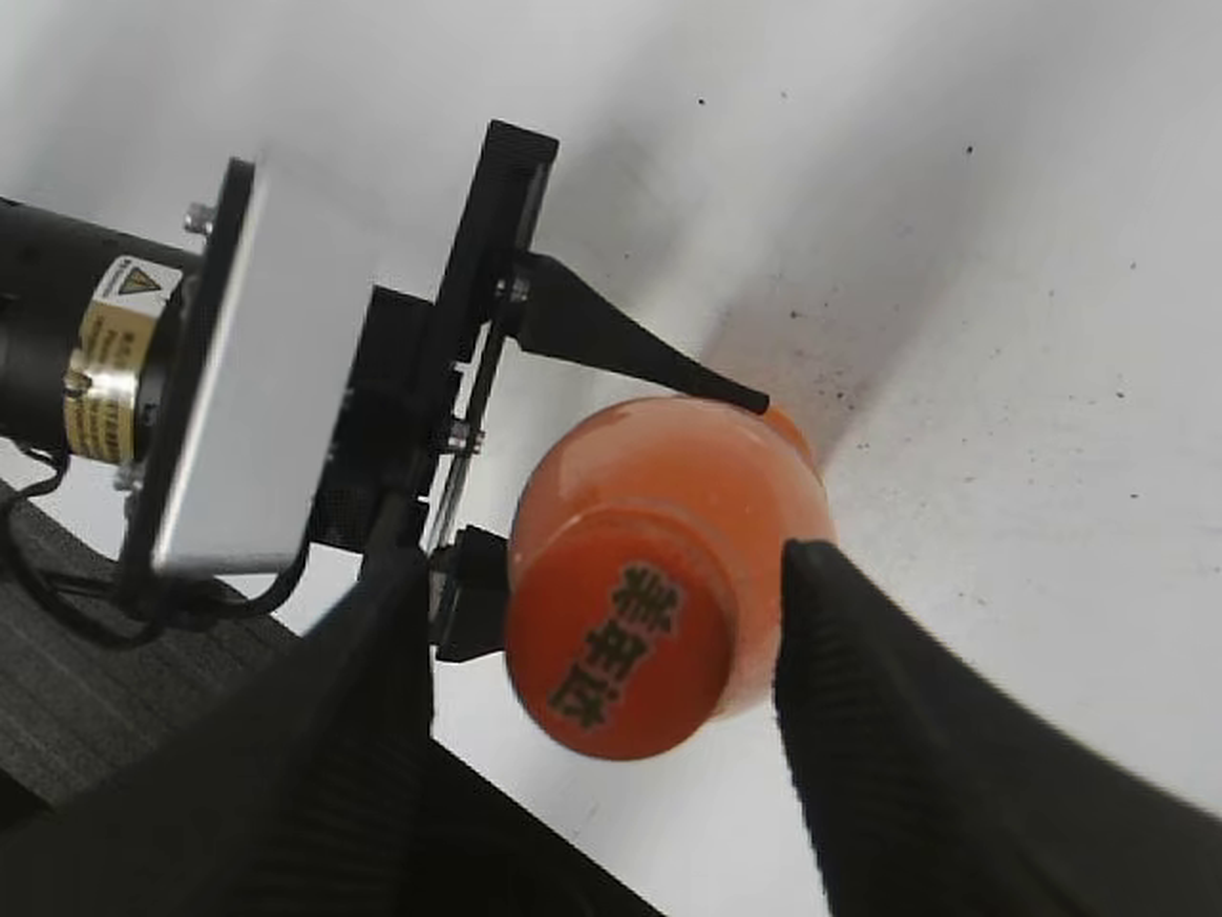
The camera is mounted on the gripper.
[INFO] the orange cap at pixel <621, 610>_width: 0.029 m.
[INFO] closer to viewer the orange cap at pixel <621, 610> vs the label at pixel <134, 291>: The orange cap.
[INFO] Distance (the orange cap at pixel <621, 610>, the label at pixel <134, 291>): 0.160 m.
